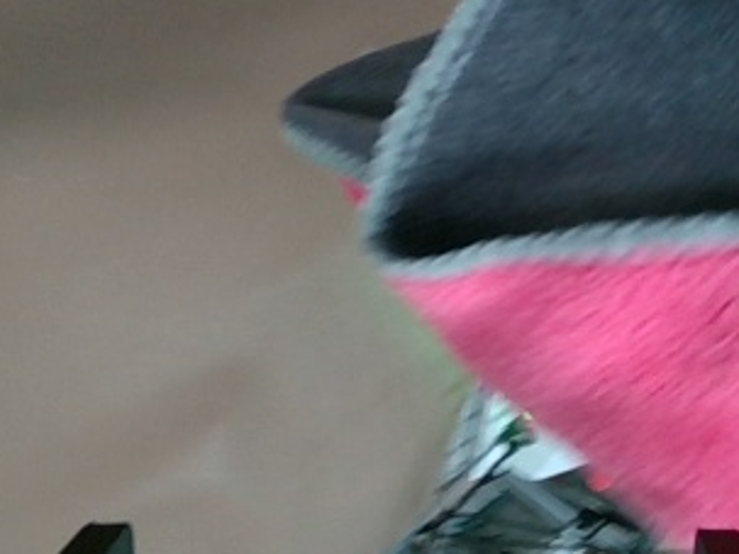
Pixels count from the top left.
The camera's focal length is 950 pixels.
[request] What distance is pixel (x=486, y=6) from the camera at? Give it in mm. A rough figure will do. Answer in JSON.
[reply] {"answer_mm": 181}
[request] what is distance of pixel (x=79, y=147) to the camera
Give it in mm. A rough figure will do. Answer in JSON.
[reply] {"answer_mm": 437}
[request] Checking: how far is pixel (x=42, y=62) from pixel (x=269, y=357)? Give it in mm. A rough figure will do. Answer in JSON.
[reply] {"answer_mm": 311}
[request] Estimate depth: pixel (x=340, y=469). Give it in mm. A rough figure will do. Answer in JSON.
[reply] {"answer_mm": 828}
[request] For pixel (x=406, y=147) and pixel (x=42, y=62), whose distance to the camera is larger? Answer in JSON.
[reply] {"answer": "pixel (x=42, y=62)"}
[request] How far off is pixel (x=269, y=357) from whoever took this picture? Give it in mm. A rough figure will do. Answer in JSON.
[reply] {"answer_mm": 665}
[request] What is the Euclidean distance between pixel (x=79, y=147) and pixel (x=486, y=6)? Give it in mm. A rough figure will do. Answer in JSON.
[reply] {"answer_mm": 297}
